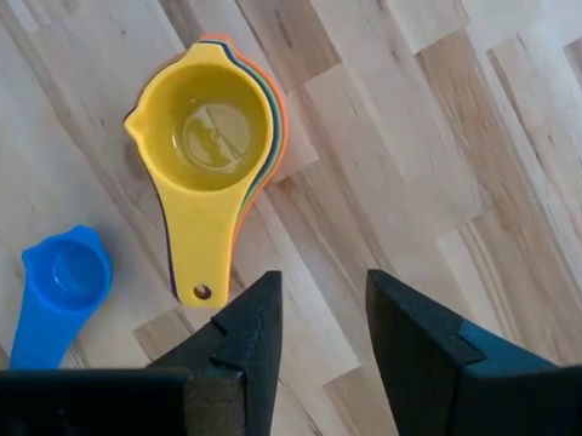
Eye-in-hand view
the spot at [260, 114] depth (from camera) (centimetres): 21.2
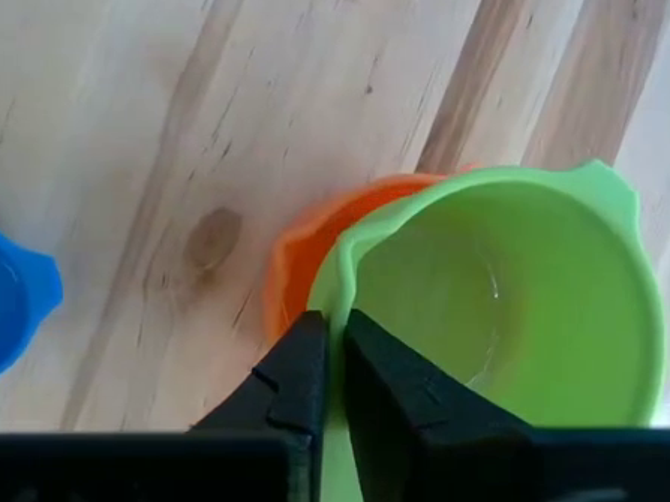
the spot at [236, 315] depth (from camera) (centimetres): 18.7
